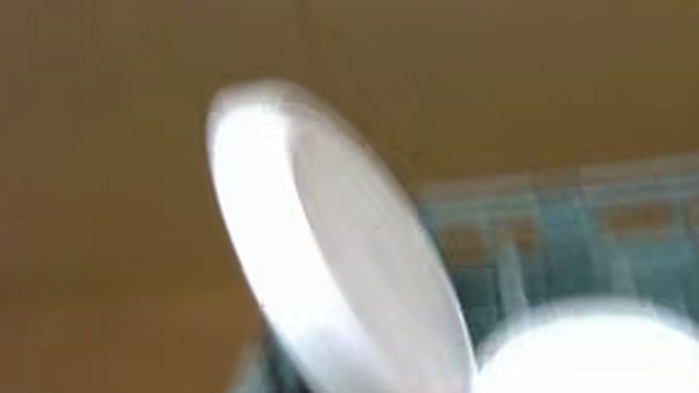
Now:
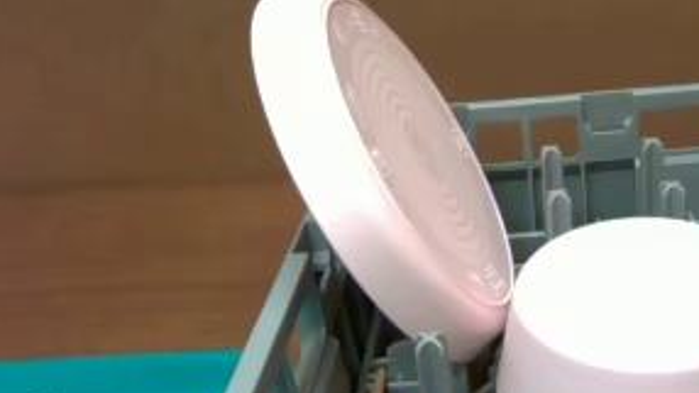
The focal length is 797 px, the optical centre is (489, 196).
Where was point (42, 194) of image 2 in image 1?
out of view
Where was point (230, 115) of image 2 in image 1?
[191, 217]
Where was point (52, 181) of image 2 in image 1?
[7, 287]
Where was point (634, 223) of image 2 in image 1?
[591, 321]
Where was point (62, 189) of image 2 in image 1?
[16, 294]
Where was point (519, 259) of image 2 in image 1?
[480, 363]
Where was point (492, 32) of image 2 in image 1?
[450, 132]
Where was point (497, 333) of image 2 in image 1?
out of view
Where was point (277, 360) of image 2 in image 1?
out of view
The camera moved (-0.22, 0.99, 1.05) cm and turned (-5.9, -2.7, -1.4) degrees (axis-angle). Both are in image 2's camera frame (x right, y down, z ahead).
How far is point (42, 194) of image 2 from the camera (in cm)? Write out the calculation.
Same point in image 1: out of view, so can't triangulate
Estimated depth ≈ 68.2 cm
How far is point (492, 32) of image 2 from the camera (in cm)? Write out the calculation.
Same point in image 1: (450, 132)
Lens distortion: small
With the camera's turn undone = (450, 132) rotated by (5.9, 2.7, 1.4) degrees = (490, 48)
Shift in y = 48 − 32 = 16 px
Pixels from centre = 48 − 196 = -148 px
Depth = (focal length × move down − pixels from centre × move ahead) / shift = (797 × 0.99 − (-148) × 1.05) / 16 = (789.03 − (-155.4)) / 16 = 944.43 / 16 = 59.0 cm
